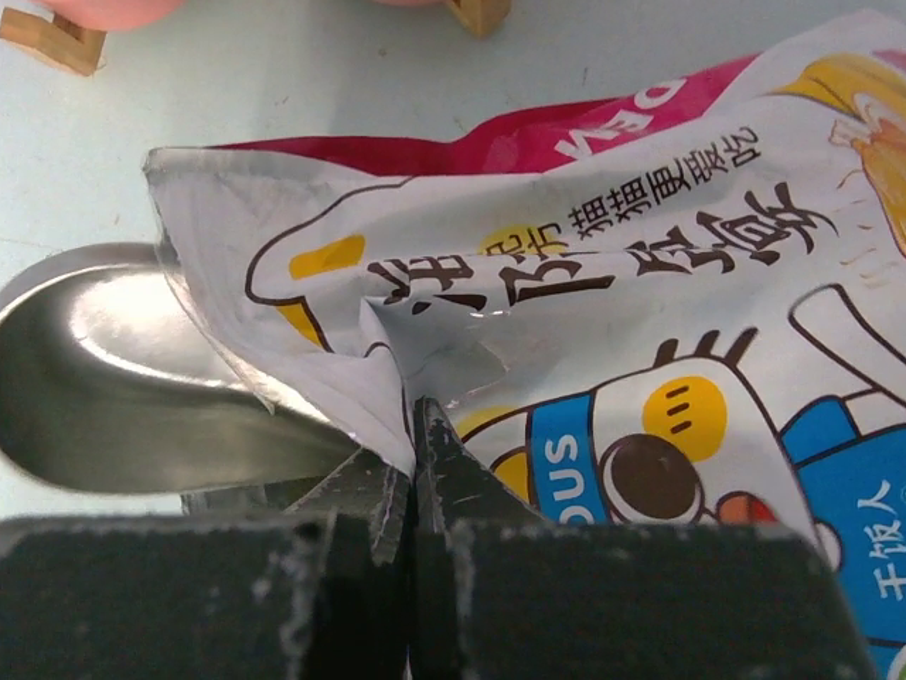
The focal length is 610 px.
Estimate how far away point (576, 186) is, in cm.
17.3
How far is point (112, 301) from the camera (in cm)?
17.4
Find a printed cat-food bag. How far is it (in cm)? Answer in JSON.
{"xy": [680, 275], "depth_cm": 16.9}
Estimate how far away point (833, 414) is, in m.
0.160
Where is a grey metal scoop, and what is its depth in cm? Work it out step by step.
Location: (113, 407)
Edge pixels: (84, 248), (84, 490)
Size in the image = 490 - 248 = 242 px
Physical size: about 6.9 cm
Distance from the camera = focal length * physical size / size in the image = 610 * 6.9 / 242 = 17.4 cm
